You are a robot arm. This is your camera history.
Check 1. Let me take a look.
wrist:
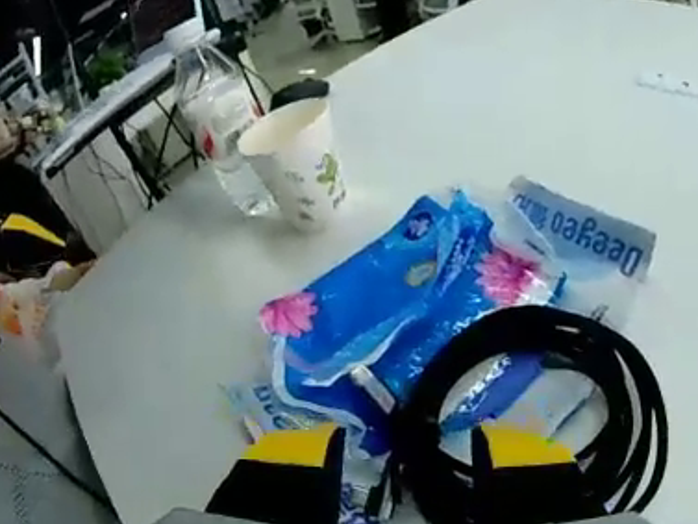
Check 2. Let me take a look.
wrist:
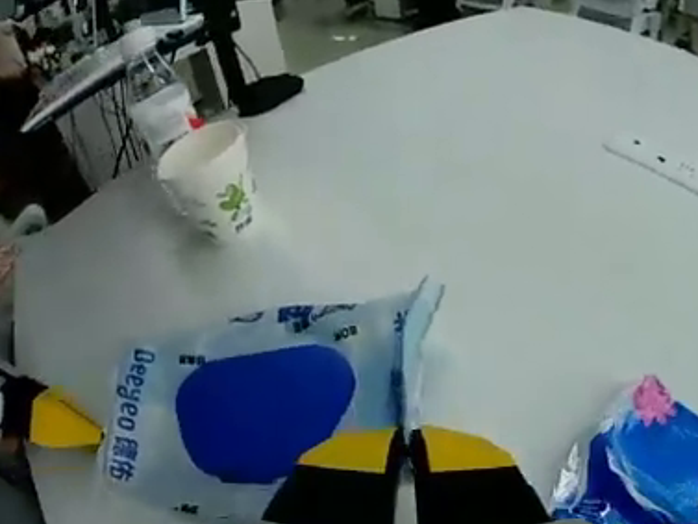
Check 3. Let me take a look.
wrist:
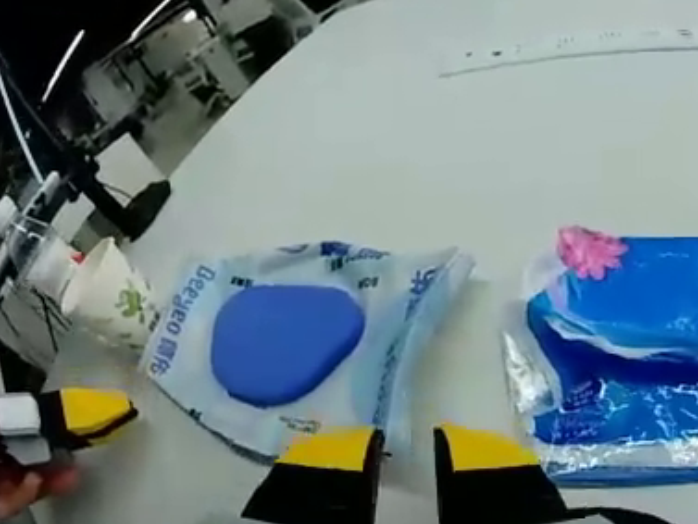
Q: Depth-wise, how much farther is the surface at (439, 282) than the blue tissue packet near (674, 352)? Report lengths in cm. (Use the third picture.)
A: 7
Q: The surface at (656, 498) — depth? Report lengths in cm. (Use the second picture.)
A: 11
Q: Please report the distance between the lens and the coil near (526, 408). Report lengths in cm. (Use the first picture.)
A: 15
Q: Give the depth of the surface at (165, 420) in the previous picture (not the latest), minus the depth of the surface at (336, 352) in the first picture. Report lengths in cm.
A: 3
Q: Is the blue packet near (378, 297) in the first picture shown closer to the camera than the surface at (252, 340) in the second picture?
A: Yes.
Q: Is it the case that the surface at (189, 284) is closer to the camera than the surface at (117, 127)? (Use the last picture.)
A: Yes.
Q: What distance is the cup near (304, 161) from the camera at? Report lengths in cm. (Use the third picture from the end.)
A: 25
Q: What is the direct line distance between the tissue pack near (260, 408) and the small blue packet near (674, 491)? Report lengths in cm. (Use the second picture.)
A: 21
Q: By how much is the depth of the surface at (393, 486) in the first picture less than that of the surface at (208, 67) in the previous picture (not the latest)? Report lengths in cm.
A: 163
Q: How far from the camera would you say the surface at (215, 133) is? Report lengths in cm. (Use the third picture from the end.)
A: 28
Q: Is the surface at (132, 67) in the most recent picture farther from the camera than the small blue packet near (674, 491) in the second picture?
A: Yes.
